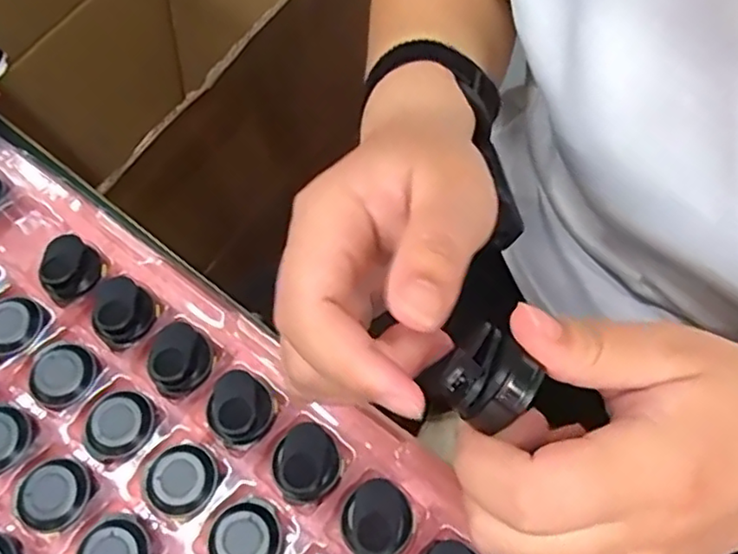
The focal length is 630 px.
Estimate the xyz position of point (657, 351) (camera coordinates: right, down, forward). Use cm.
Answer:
(8.5, 2.2, 18.8)

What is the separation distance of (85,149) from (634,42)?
0.938 metres

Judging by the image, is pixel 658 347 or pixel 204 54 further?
pixel 204 54

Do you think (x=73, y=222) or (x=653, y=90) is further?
(x=73, y=222)

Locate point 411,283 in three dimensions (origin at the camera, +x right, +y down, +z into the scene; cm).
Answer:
(1.2, 0.2, 17.4)

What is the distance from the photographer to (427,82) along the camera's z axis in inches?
10.88

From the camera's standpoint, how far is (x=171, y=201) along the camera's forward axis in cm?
56.7

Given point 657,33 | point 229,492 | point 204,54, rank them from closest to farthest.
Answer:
point 657,33 → point 229,492 → point 204,54

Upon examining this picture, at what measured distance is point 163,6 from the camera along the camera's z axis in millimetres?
969

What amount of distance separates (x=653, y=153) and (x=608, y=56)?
1.70 inches

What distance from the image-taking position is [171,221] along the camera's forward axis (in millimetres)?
580

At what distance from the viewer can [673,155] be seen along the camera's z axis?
0.249 metres

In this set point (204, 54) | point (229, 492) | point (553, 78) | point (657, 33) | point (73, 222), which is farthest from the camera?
point (204, 54)

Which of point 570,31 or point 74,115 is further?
point 74,115

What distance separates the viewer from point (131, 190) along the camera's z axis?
512 millimetres

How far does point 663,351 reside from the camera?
18.8 centimetres

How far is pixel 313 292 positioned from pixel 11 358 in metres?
0.183

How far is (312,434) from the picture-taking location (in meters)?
0.262

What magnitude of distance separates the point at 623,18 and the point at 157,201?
16.43 inches

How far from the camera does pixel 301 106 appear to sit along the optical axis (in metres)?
0.683

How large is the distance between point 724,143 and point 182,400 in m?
0.242

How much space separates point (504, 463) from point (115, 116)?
3.267ft

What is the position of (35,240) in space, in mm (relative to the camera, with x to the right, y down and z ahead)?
(-174, -19, 331)
